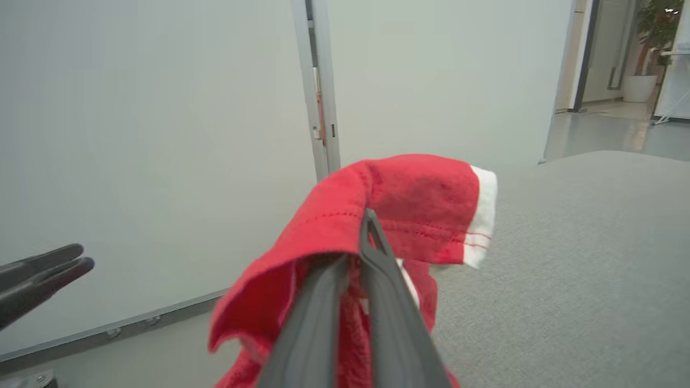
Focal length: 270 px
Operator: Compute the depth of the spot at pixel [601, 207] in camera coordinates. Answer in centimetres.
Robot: 44.8 centimetres.
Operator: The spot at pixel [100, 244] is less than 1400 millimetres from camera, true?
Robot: Yes.
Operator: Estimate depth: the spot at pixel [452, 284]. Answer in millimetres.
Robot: 326 millimetres.
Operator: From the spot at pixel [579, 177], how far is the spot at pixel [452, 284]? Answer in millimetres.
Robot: 492 millimetres.
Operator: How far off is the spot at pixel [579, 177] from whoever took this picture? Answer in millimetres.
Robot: 576 millimetres.
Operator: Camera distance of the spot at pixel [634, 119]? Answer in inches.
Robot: 107.9 inches.
